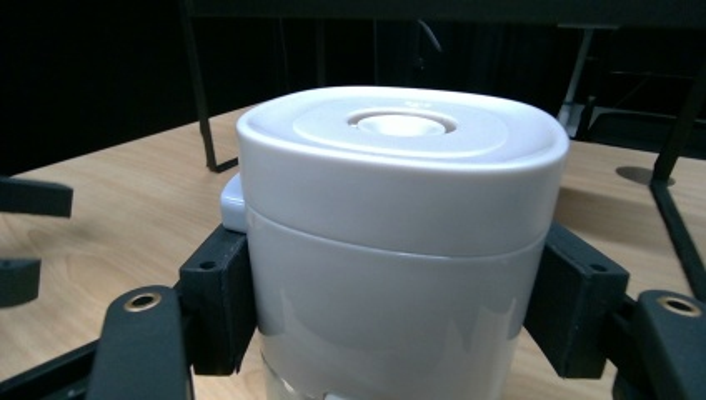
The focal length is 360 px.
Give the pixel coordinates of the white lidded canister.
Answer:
[400, 242]

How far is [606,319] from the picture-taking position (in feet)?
0.23

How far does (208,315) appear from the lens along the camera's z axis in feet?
0.23

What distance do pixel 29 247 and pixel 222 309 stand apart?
268 millimetres

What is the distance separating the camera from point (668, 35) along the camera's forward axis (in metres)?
0.93

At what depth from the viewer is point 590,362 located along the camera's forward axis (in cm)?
7.2

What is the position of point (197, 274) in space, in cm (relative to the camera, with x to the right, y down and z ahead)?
(-2.9, 1.4, 6.8)

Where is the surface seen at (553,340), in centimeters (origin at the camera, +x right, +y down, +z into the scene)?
(4.2, 3.0, 7.6)

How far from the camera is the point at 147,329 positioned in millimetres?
58

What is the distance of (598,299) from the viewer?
6.8cm

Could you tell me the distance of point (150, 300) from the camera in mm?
65

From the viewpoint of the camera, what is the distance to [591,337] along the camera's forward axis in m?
0.07
